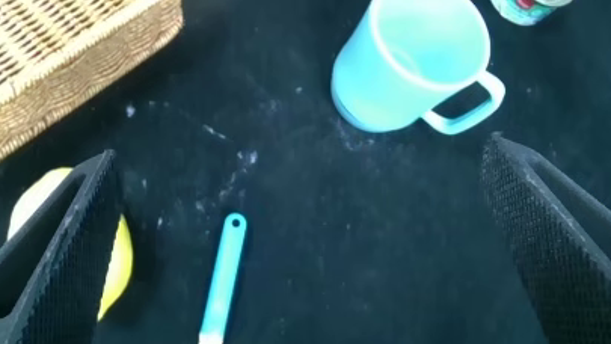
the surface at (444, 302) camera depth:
35.9 centimeters
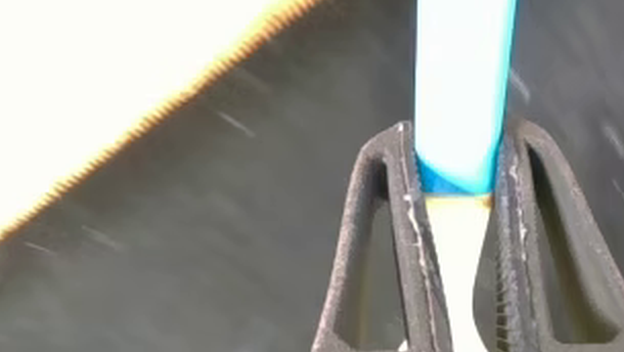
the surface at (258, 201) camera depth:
25.4 centimeters
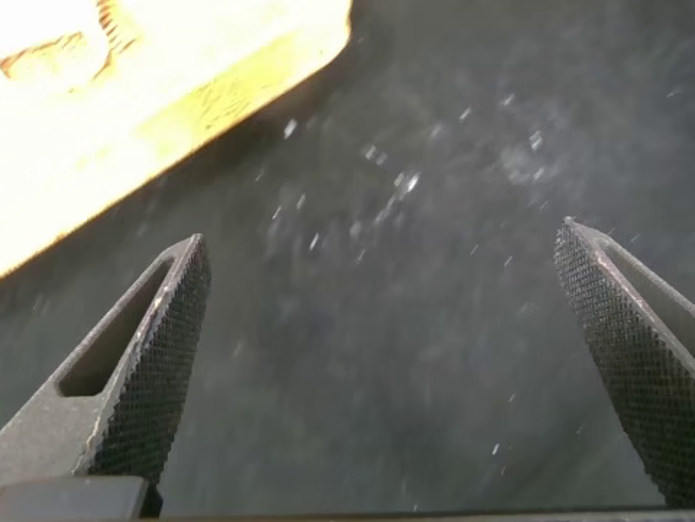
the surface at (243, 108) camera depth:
30.4 centimeters
